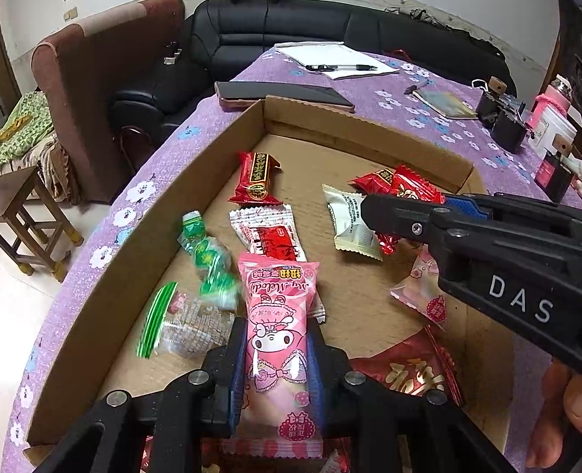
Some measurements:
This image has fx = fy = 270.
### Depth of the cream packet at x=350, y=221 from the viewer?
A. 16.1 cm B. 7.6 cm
A. 16.1 cm

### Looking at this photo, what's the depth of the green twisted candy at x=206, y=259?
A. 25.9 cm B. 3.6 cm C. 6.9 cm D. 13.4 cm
D. 13.4 cm

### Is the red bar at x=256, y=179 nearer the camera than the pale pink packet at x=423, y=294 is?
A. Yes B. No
B. No

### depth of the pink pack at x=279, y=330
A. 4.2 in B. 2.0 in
A. 4.2 in

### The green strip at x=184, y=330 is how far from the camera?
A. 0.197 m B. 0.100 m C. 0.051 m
B. 0.100 m

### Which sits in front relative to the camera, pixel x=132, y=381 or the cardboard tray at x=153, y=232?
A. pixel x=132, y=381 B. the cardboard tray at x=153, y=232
A. pixel x=132, y=381

